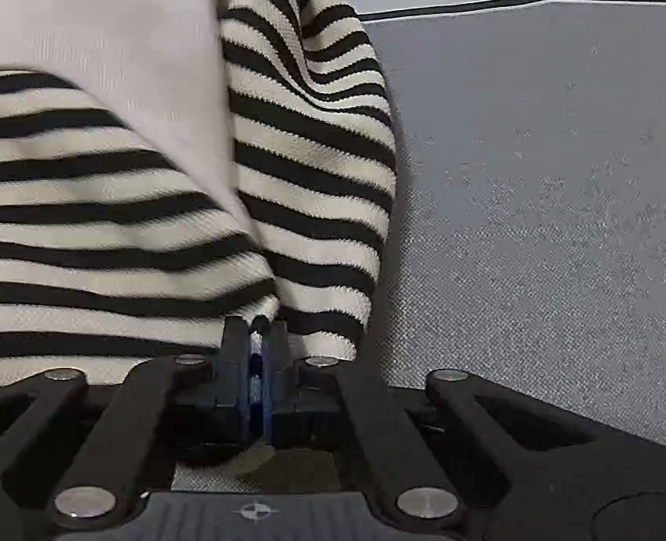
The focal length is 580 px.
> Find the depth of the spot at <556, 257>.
approx. 19.9 centimeters
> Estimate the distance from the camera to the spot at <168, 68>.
approx. 17.3 centimeters
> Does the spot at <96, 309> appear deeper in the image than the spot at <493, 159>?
no
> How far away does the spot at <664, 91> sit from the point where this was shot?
approx. 21.3 centimeters
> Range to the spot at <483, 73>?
approx. 22.9 centimeters
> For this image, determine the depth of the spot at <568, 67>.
approx. 22.4 centimeters
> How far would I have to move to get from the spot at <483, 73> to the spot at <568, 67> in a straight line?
approx. 3.9 centimeters
